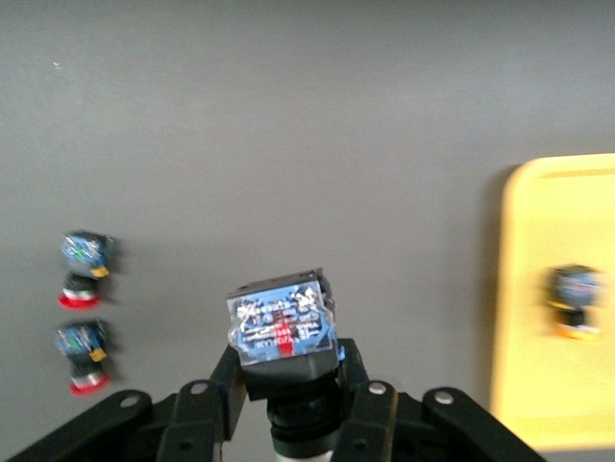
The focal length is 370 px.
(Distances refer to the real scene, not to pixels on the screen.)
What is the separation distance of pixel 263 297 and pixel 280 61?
30.3 centimetres

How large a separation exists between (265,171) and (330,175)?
0.221 ft

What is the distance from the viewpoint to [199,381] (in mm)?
120

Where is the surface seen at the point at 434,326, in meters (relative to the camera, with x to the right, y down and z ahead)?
(0.143, 0.108, 0.425)

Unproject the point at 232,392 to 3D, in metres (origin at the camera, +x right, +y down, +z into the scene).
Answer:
(-0.027, 0.055, 0.128)

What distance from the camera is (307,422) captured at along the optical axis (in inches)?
5.06

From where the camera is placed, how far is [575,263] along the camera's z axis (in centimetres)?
40.5

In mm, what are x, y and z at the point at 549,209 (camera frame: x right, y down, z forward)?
(253, -24, 391)

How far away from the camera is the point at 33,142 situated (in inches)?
15.07

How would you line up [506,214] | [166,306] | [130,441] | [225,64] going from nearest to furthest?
[130,441] → [225,64] → [506,214] → [166,306]

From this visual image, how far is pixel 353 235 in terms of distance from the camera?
0.403 meters

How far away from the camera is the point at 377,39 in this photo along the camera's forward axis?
1.179 ft

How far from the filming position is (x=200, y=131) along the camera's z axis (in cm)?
38.0

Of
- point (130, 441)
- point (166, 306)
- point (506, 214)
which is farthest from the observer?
point (166, 306)

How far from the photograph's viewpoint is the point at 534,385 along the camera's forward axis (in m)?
0.439

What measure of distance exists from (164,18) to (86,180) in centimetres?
18.3

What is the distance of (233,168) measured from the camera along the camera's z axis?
1.273ft

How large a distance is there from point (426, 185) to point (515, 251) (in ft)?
0.365

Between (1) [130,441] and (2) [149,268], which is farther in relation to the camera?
(2) [149,268]

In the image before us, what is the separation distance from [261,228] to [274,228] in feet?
0.044

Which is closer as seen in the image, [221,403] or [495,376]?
[221,403]

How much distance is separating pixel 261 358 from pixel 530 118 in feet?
1.243

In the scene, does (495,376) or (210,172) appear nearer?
(210,172)
